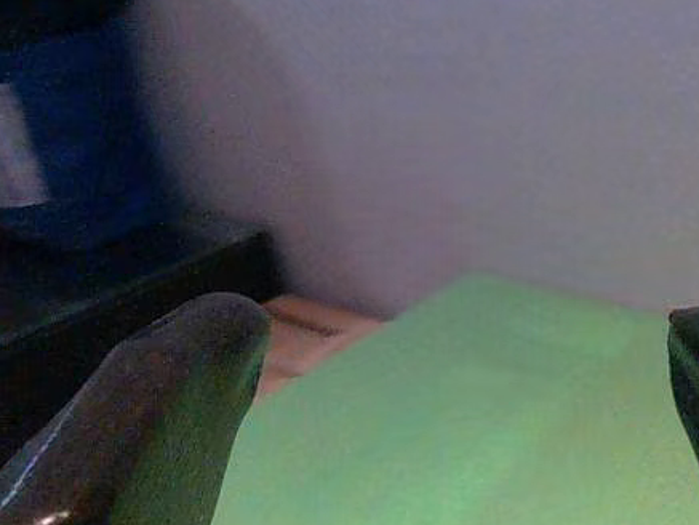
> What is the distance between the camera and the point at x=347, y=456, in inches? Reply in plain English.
Maybe 19.6 in.
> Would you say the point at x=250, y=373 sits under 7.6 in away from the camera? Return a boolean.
True
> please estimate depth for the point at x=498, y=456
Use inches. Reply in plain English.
Around 18.6 in.
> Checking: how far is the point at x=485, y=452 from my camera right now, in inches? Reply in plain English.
Roughly 18.9 in from the viewpoint.
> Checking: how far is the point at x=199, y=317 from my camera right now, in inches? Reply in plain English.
About 3.4 in from the camera.
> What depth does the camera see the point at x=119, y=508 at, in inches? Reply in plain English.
That's 2.4 in.
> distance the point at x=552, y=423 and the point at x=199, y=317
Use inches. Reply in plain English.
Close to 18.2 in.
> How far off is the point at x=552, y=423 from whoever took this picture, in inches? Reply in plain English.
Looks like 19.5 in.
